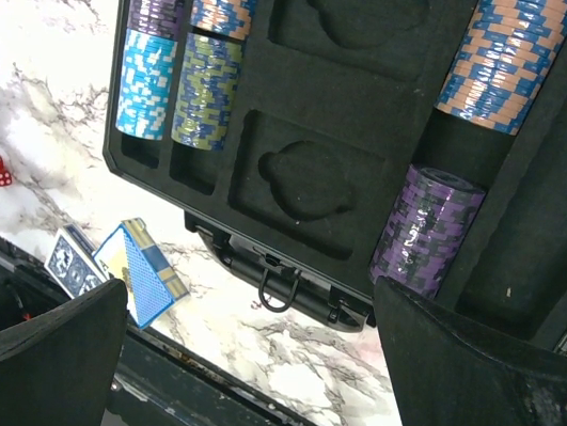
the surface at 526,27 compared to the surface at 241,236, nearer: The surface at 526,27
farther from camera (the surface at 337,64 vs the surface at 219,417): The surface at 219,417
the surface at 146,10 to the surface at 337,64 straight line: 0.127 metres
viewer distance to the surface at 311,263: 0.266 metres
depth at the surface at 232,101: 0.265 metres
distance camera to the surface at 146,10: 0.261 metres
